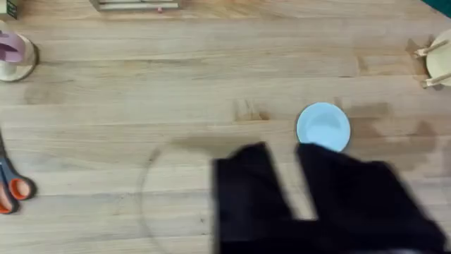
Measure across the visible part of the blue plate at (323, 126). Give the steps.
Physical size ≈ 11.4 cm
Edges: (298, 118), (350, 131)
Apparent size = sqrt((350 - 298)^2 + (131 - 118)^2) = 54 px
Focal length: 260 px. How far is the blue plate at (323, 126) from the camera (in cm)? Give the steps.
Distance from the camera = focal length * physical size / apparent size = 260 * 11.4 / 54 = 54.9 cm
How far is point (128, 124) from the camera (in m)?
0.534
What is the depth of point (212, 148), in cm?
53.7
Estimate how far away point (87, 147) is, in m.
0.526
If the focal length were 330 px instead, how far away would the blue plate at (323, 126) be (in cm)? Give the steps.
Distance from the camera = focal length * physical size / apparent size = 330 * 11.4 / 54 = 69.7 cm
